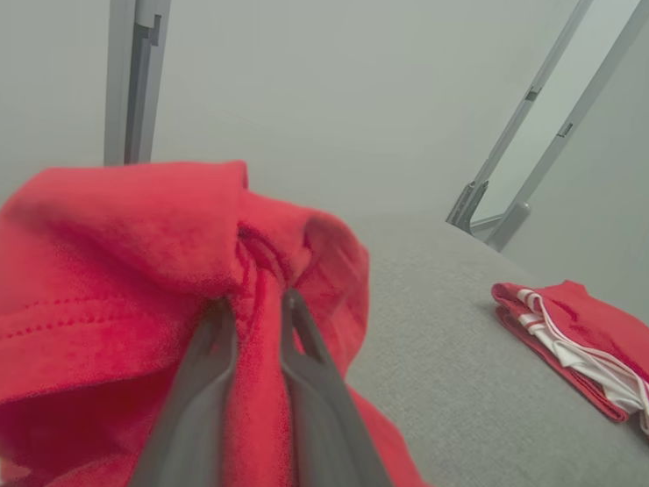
The distance between the lens and the folded red garment at (598,354) is 15.5 inches.
As for pixel (611,426) and pixel (96,131), the farther away is pixel (96,131).
The distance separating pixel (544,59) and the folded red garment at (598,354) is roughly 36.6 inches.
Judging by eye, pixel (544,59) is 43.4 inches from the camera.
